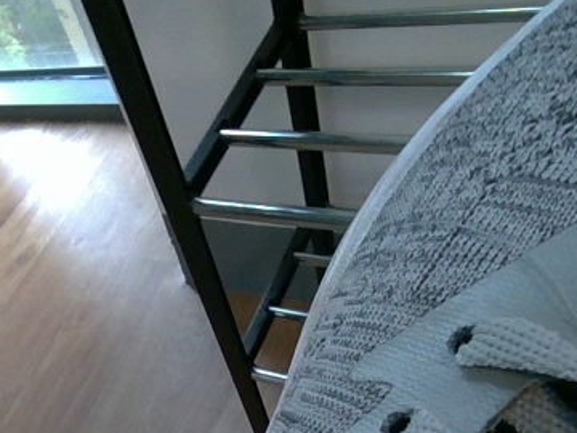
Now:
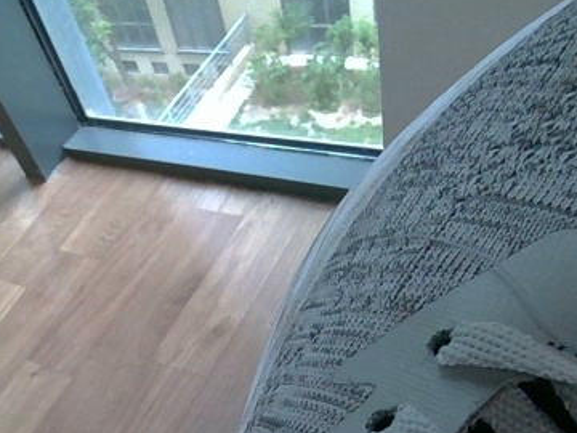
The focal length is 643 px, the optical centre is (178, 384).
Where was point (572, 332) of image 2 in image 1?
moved
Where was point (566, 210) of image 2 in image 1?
moved
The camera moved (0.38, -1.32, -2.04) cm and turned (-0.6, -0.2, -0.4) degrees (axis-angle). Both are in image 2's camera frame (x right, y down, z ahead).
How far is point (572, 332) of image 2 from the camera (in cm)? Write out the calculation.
In image 1: it moved, so can't triangulate
Depth ≈ 8.5 cm
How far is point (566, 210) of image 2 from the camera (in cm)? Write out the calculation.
In image 1: it moved, so can't triangulate
Depth ≈ 9.3 cm
